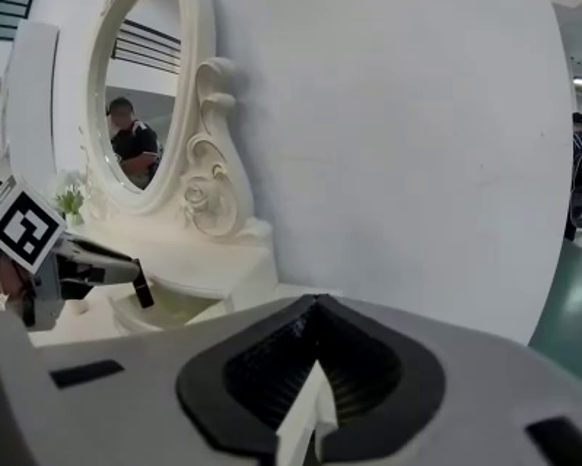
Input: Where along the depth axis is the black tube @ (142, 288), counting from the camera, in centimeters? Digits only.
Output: 29.9
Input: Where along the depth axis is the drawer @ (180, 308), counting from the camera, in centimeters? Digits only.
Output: 35.7
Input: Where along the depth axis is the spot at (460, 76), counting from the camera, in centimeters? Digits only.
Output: 21.6
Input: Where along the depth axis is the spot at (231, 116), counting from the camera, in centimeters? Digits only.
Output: 38.0
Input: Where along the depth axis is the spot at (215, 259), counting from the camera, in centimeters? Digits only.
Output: 36.5
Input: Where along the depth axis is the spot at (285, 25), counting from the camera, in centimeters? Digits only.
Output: 28.0
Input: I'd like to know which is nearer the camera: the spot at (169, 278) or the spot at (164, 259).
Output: spot at (169, 278)
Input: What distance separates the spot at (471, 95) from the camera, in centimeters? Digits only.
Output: 22.0
